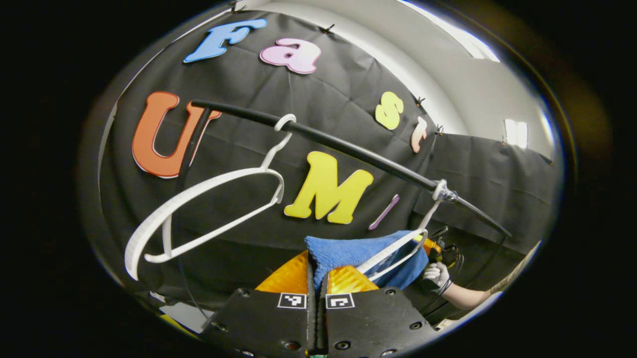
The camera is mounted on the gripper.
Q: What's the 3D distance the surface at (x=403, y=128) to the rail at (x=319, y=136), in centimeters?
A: 74.6 centimeters
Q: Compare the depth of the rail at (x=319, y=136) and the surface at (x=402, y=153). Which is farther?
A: the surface at (x=402, y=153)
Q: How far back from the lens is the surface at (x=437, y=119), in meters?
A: 0.926 meters
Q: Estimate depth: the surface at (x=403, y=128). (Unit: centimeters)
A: 71.1 centimeters
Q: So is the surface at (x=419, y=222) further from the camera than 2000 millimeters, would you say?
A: no
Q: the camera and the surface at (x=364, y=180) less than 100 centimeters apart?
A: yes
